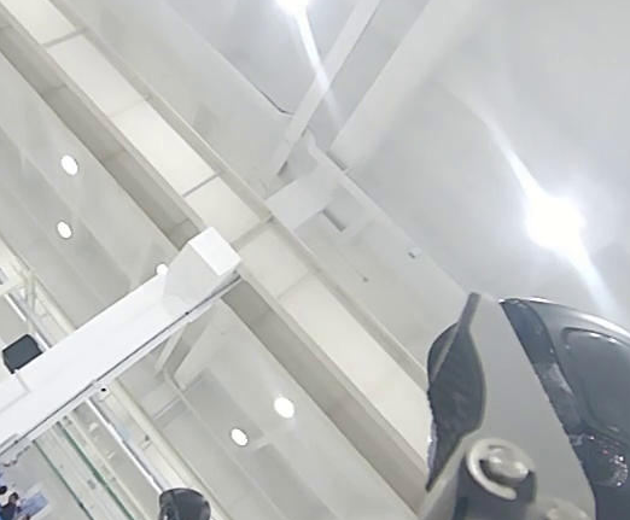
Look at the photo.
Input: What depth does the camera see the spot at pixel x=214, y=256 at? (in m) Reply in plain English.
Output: About 5.53 meters from the camera.
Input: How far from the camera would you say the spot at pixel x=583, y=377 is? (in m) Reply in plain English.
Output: I'd say 0.46 meters.
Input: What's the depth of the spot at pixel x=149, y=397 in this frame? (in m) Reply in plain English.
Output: 7.37 meters.
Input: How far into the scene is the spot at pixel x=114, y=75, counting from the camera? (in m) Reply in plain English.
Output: Maybe 5.85 meters.
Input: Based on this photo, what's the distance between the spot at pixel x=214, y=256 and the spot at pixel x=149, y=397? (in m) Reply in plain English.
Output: Around 2.88 meters, point to point.
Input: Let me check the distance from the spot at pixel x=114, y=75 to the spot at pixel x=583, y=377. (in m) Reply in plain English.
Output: Just about 6.20 meters.
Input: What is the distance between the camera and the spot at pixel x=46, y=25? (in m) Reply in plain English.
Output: Estimated at 5.73 meters.
